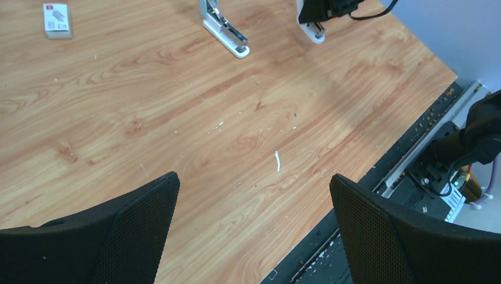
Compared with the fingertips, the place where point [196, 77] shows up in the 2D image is higher.
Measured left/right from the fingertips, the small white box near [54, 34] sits 30.6 cm left.
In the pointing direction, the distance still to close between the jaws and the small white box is 28.3 cm.
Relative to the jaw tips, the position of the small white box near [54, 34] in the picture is higher.
